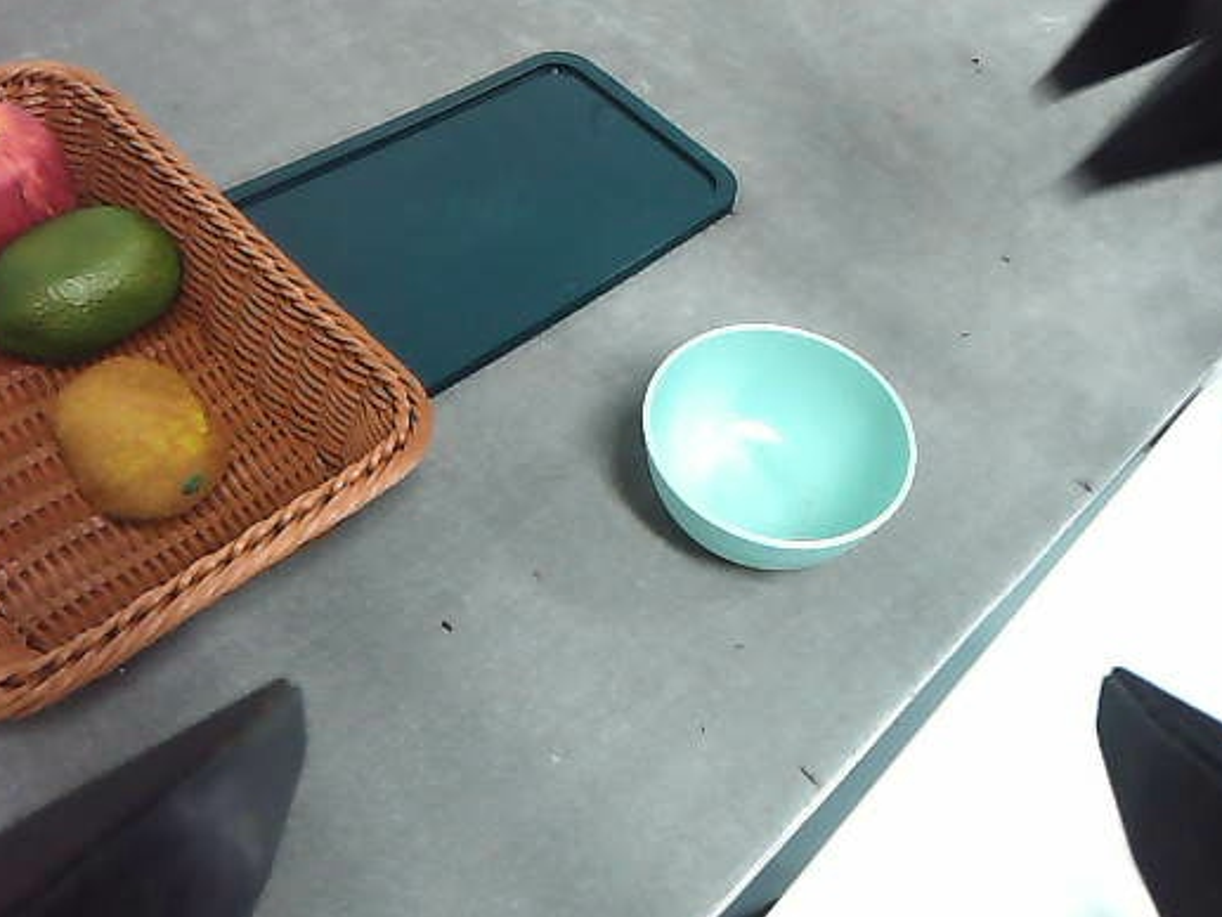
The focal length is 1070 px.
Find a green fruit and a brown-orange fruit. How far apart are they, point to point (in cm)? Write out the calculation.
Green fruit: at (79, 282), depth ≈ 43.7 cm
Brown-orange fruit: at (138, 440), depth ≈ 39.9 cm
Difference in the image plane ≈ 7.8 cm
Depth difference = 43.7 - 39.9 = 3.8 cm
Straight-line distance = sqrt(difference in the image plane^2 + depth difference^2) = sqrt(7.8^2 + 3.8^2) = 8.7 cm
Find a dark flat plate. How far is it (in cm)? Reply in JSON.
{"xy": [476, 209], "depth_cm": 57.9}
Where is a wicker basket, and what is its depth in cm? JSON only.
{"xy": [287, 384], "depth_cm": 46.0}
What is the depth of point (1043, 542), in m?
0.520
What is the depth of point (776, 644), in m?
0.462
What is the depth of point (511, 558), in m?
0.463
